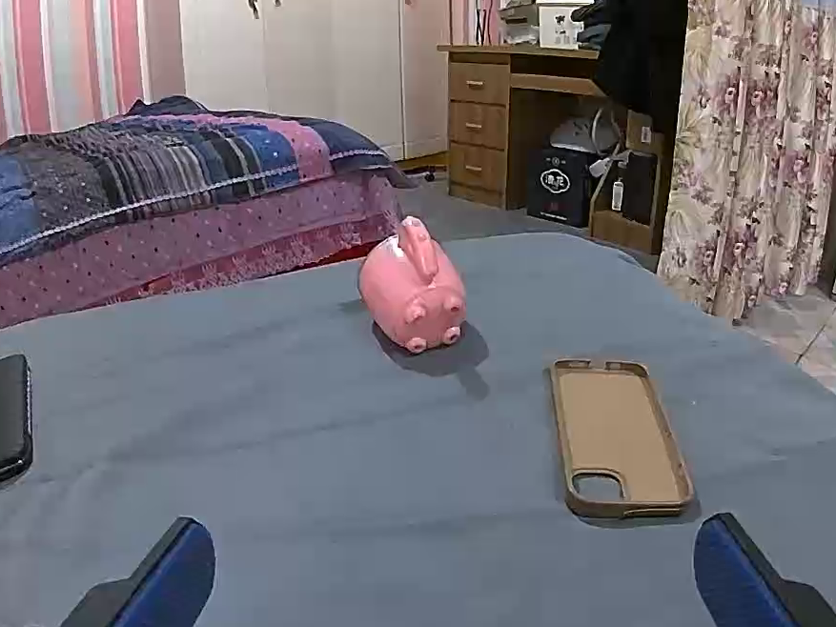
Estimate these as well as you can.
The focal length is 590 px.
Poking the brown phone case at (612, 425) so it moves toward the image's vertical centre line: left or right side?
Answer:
right
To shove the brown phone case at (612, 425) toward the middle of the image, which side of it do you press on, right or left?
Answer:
right
